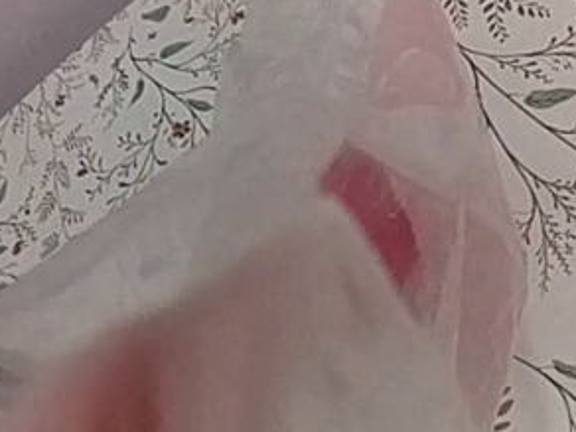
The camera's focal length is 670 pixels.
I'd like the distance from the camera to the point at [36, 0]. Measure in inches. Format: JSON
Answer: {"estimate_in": 24.0}
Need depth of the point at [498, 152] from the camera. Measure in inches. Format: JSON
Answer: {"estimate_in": 14.1}
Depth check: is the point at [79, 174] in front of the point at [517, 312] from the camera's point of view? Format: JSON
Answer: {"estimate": false}
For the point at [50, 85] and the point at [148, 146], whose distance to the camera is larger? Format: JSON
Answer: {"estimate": "point at [50, 85]"}
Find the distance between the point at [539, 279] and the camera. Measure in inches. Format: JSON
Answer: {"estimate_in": 12.4}
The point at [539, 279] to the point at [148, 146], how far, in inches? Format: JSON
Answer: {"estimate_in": 11.7}
